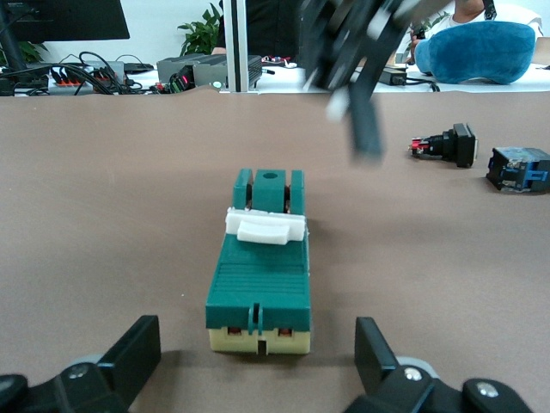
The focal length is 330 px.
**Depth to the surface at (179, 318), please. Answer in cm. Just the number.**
17.0

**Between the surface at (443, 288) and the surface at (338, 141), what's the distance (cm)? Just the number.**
26.8

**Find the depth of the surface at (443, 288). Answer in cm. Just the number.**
18.8

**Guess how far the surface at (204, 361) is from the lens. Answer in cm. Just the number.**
14.7

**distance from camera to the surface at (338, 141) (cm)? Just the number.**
42.1

